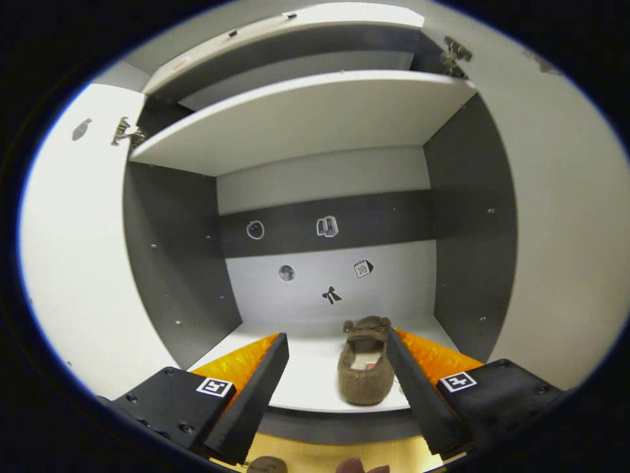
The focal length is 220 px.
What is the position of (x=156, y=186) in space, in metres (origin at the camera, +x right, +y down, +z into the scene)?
(-0.292, -0.105, 0.294)

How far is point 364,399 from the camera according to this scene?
0.183 metres

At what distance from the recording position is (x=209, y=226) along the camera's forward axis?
0.464 m

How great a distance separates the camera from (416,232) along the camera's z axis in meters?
0.424

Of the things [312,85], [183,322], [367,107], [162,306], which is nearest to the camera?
[312,85]

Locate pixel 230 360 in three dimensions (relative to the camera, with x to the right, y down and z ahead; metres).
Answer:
(-0.050, 0.080, 0.094)

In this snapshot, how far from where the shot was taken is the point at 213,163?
385mm

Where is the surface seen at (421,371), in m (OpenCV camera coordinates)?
(0.051, 0.075, 0.073)

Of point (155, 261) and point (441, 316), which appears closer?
point (155, 261)

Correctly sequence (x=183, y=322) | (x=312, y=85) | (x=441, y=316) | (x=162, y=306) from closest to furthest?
(x=312, y=85) → (x=162, y=306) → (x=183, y=322) → (x=441, y=316)

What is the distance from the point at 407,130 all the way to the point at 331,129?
140 millimetres

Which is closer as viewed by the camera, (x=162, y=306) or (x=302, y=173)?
(x=162, y=306)

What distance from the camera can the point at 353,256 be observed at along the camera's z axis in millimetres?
457

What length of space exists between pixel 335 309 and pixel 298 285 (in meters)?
0.108

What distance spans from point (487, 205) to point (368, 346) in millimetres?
290

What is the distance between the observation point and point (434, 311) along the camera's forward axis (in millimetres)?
422

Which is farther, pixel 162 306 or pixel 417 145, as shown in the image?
pixel 417 145

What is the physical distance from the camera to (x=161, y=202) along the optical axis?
30.9cm

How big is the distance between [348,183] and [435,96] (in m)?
0.288

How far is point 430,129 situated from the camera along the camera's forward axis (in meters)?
0.293

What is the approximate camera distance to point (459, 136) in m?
0.224

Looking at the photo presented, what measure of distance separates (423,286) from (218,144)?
0.531 meters

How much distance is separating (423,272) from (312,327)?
0.308 m
